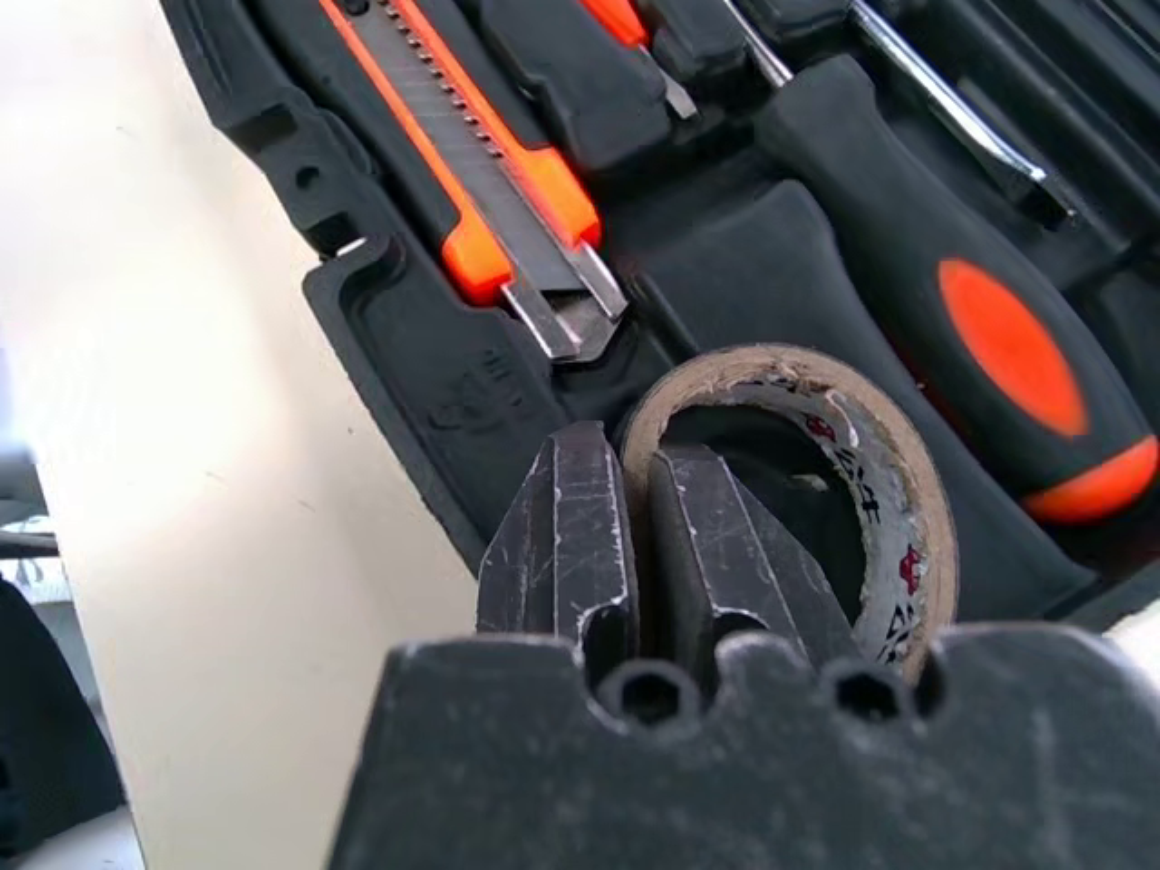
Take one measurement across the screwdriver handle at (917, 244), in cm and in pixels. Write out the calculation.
Real span ~ 9.1 cm
Endpoints: (792, 81), (1121, 507)
Span in pixels = sqrt((1121 - 792)**2 + (507 - 81)**2) = 538 px
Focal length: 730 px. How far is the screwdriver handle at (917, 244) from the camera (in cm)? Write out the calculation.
Distance = focal length * real span / span in pixels = 730 * 9.1 / 538 = 12.3 cm
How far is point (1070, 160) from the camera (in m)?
0.136
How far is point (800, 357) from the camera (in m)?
0.095
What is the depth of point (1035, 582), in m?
0.108
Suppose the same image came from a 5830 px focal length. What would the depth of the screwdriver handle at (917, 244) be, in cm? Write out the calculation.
Distance = focal length * real span / span in pixels = 5830 * 9.1 / 538 = 98.6 cm
